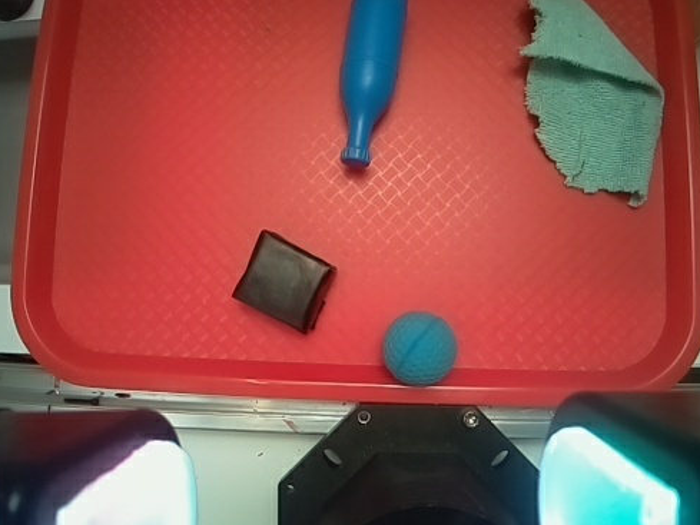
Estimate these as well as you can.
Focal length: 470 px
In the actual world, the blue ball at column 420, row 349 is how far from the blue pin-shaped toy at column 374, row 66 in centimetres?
16 centimetres

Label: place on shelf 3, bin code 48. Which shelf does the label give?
Shelf 3.

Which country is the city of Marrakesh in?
Marrakesh is in Morocco.

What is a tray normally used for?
Carrying food or other items.

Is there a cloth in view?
Yes, there is one.

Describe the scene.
A red tray with a textured surface holds a few objects: a blue pin-shaped item, a dark square block-like item, a blue ball and a green cloth. Parts of a dark gripper show along the bottom edge, with bright light near its two sides.

